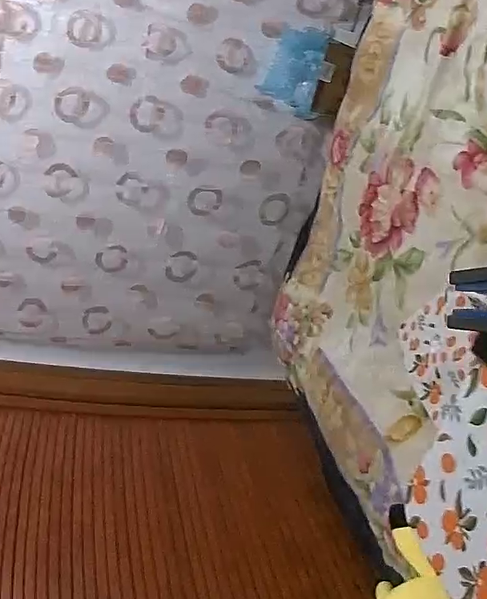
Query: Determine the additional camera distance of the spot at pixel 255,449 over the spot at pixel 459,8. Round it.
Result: 0.4 m
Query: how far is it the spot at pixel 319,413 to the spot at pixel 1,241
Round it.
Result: 1.6 m
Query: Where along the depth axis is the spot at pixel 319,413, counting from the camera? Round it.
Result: 1.3 m
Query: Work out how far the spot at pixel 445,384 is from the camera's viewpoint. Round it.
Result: 0.8 m
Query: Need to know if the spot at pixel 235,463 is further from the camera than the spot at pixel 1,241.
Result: No
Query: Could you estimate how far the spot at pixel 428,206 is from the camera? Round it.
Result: 1.0 m
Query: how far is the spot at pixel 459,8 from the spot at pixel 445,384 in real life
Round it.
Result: 0.8 m
